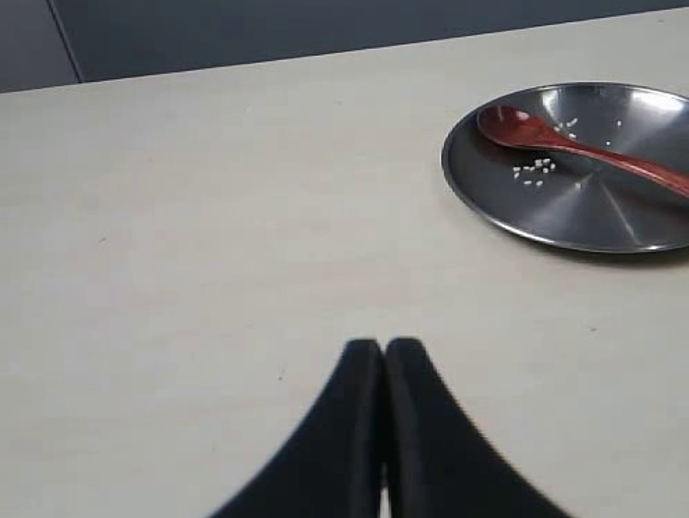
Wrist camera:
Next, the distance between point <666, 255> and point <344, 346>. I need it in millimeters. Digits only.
191
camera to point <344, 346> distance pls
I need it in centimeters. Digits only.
36.1
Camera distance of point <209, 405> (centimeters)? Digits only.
34.3
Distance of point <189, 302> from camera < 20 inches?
Yes
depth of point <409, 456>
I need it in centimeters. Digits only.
8.1
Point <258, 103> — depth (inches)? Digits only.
23.4
